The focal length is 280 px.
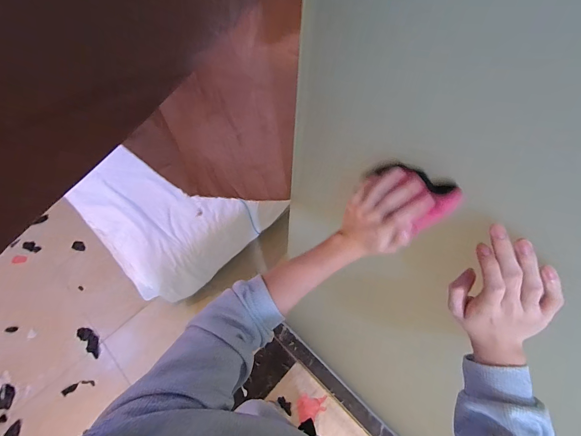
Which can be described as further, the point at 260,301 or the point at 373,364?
the point at 373,364

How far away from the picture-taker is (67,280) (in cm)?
153.1

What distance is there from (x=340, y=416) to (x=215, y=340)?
1.236 m

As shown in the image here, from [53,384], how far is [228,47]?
156.5cm

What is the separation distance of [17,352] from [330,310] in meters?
1.418

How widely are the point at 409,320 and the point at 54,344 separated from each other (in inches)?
63.29

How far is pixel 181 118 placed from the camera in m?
0.369

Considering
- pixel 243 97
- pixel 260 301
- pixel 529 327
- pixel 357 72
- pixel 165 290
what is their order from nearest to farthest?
pixel 529 327
pixel 260 301
pixel 243 97
pixel 357 72
pixel 165 290

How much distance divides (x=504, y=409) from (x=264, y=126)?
530 millimetres

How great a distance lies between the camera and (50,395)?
1.198m

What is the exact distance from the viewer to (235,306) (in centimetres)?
39.0

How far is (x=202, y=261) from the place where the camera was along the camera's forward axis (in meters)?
1.279

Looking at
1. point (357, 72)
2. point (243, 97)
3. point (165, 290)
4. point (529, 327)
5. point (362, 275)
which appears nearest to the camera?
point (529, 327)

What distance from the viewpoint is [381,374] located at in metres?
1.246

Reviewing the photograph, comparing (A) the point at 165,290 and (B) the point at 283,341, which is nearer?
(A) the point at 165,290

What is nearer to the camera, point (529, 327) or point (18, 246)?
point (529, 327)

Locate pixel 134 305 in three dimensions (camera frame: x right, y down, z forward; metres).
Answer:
(-0.821, 0.457, 1.483)

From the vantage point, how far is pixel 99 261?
164.8cm

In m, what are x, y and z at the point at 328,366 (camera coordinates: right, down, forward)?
(0.177, 0.693, 1.327)

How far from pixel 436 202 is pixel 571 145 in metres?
0.571

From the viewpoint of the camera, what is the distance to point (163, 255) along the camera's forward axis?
45.44 inches

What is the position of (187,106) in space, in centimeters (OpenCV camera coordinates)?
(-13.8, -14.9, 38.0)

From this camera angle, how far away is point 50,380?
122.8cm
